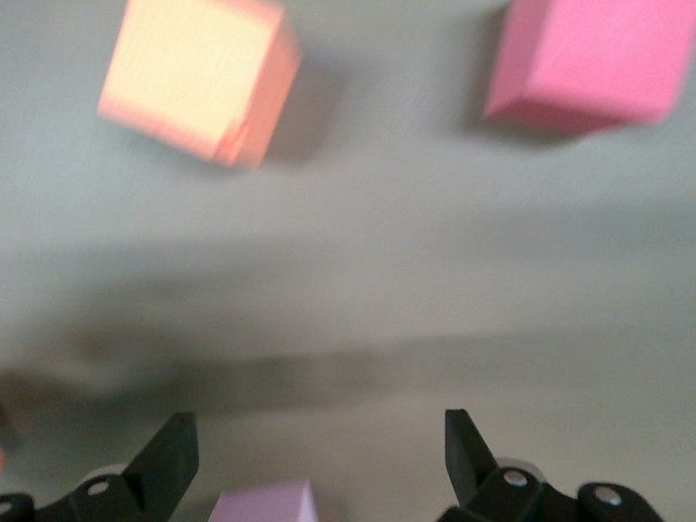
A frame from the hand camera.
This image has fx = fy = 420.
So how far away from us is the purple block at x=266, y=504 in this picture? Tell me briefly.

Relative to the camera, the purple block at x=266, y=504 sits at a depth of 26.3 centimetres.

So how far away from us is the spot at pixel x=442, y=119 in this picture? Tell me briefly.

Relative to the camera, the spot at pixel x=442, y=119 sits at a depth of 23.1 centimetres.

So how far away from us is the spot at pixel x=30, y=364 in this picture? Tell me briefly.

Relative to the camera, the spot at pixel x=30, y=364 sits at a depth of 26.8 centimetres.

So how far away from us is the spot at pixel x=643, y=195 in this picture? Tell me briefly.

Relative to the camera, the spot at pixel x=643, y=195 sits at a depth of 23.6 centimetres.

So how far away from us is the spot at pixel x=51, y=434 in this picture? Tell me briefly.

Relative to the camera, the spot at pixel x=51, y=434 sits at a depth of 27.7 centimetres.

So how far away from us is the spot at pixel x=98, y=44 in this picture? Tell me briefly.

Relative to the camera, the spot at pixel x=98, y=44 sits at a depth of 22.9 centimetres.

